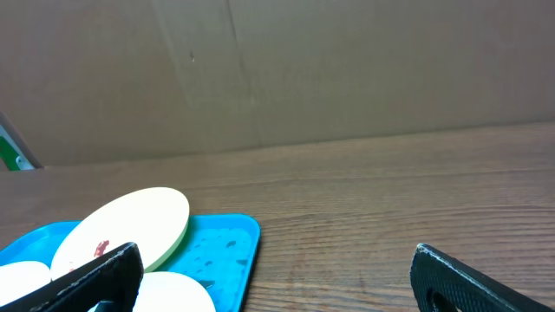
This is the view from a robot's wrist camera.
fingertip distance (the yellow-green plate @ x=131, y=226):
16.3 inches.
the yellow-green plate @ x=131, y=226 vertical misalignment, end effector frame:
Down by 8.3 inches.
